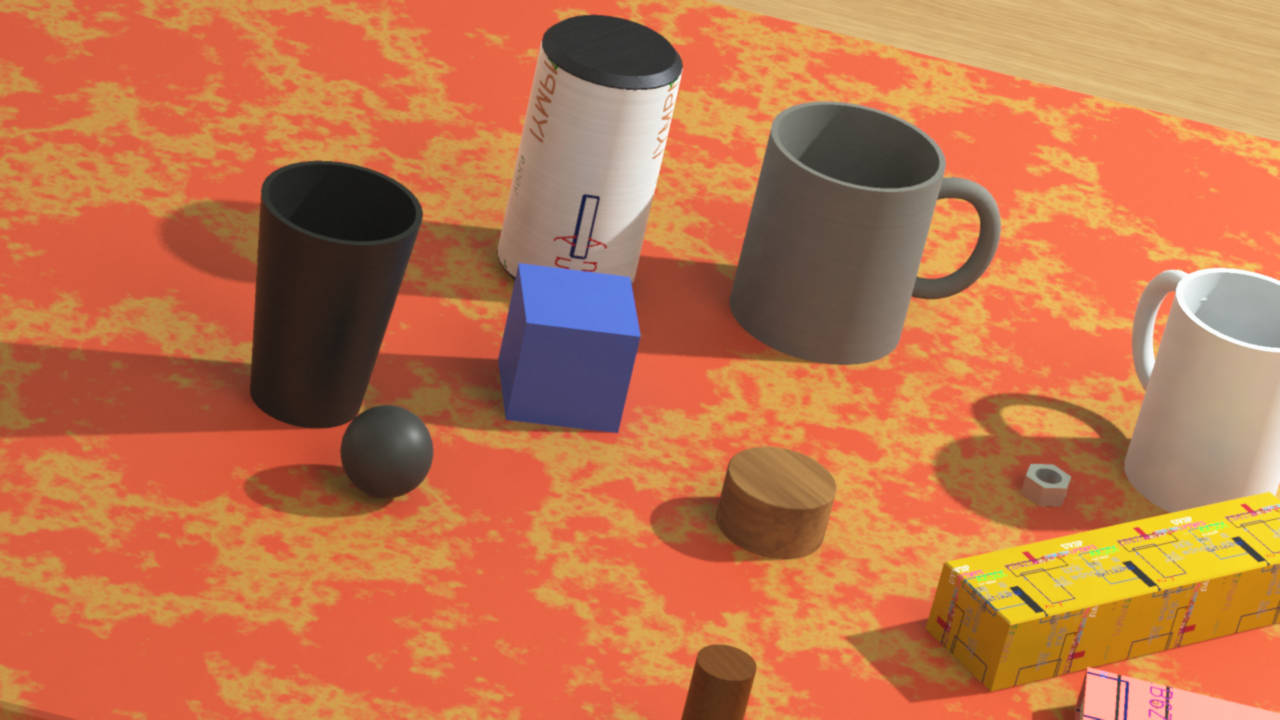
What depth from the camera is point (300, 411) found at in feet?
6.459

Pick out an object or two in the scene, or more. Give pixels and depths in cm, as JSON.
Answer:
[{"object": "can", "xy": [590, 147], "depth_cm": 206.4}, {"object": "cylinder", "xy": [775, 502], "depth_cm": 194.7}]

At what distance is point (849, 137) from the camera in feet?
7.018

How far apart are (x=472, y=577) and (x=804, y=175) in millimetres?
284

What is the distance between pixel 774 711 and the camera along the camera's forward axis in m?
1.861

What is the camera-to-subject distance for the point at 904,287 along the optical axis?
2109mm

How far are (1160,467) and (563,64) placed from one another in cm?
32.7

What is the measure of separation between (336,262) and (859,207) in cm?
27.4

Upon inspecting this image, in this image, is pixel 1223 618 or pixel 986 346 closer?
pixel 1223 618

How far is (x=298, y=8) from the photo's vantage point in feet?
7.580

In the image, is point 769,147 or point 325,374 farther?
point 769,147

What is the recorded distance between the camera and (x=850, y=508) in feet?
6.583

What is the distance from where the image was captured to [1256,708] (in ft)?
6.223

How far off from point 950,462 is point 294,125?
379 millimetres

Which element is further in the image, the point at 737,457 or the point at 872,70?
the point at 872,70

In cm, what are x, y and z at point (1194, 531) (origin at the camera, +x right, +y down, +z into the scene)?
(24.3, 7.5, 197.8)

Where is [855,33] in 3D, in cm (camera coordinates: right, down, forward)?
(19.2, -29.1, 403.0)

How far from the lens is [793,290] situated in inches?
82.48
